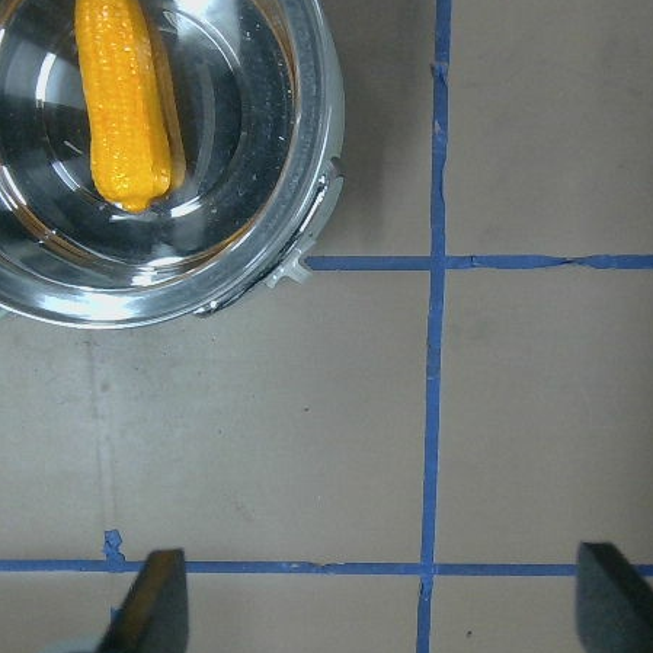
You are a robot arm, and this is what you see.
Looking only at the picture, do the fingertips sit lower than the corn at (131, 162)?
yes

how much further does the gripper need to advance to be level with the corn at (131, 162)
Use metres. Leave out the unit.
0.246

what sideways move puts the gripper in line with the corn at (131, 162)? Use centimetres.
12.7 to the left

